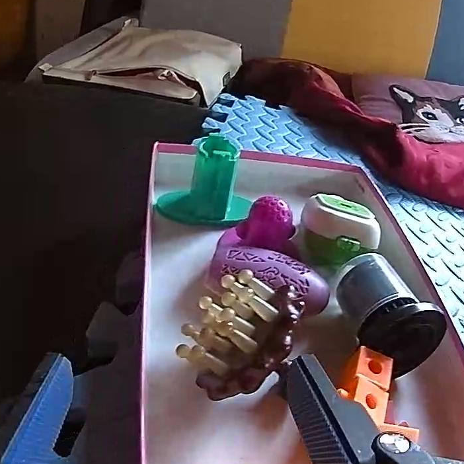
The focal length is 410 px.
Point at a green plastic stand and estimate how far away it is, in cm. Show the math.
Location: (208, 188)
Edges: (188, 225), (239, 150)
Span in the image = √((239 − 188)² + (225 − 150)²) = 91 px
Physical span ≈ 6.6 cm
Distance = focal length × physical span / span in the image = 410 × 6.6 / 91 = 29.7 cm
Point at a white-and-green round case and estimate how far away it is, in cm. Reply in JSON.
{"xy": [337, 227], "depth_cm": 24.2}
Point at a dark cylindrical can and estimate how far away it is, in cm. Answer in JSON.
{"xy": [386, 313], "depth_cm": 19.5}
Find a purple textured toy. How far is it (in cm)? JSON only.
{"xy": [261, 254], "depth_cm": 24.0}
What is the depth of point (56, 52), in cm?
71.2
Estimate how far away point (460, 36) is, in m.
0.74
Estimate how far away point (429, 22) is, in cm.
75.3
